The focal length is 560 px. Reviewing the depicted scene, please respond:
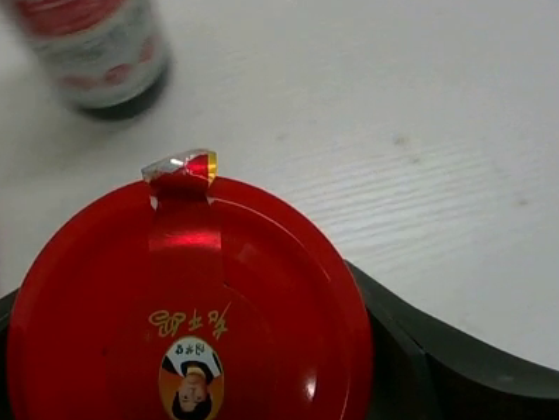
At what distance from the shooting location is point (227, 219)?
9.5 cm

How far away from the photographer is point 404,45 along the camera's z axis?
310 millimetres

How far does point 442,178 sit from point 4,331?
241 mm

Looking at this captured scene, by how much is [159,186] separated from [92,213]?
1.3 cm

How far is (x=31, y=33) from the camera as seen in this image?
20.4cm

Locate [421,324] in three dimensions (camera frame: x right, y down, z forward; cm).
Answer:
(2.5, 2.0, 10.0)

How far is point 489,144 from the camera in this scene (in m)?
0.298

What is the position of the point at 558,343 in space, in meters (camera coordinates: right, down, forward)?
(0.131, 0.063, 0.275)

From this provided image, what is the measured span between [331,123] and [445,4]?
0.317ft

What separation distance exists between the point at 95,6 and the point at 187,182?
0.450 feet

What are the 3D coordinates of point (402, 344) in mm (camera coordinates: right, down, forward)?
(20, 22, 92)

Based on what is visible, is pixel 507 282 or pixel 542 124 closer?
pixel 507 282

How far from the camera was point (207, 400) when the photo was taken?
8.6cm

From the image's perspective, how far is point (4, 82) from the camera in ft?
0.974

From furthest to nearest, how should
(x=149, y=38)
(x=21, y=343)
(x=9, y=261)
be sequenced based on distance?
(x=9, y=261) > (x=149, y=38) > (x=21, y=343)

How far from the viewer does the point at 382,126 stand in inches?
11.74

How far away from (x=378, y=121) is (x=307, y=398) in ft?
0.745

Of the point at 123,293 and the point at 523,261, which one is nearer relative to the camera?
the point at 123,293

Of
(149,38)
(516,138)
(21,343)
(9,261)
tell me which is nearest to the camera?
(21,343)

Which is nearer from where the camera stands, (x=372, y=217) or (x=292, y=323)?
(x=292, y=323)

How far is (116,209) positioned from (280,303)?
33mm

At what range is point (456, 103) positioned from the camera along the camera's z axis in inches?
11.92

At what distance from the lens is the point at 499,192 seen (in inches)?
11.49
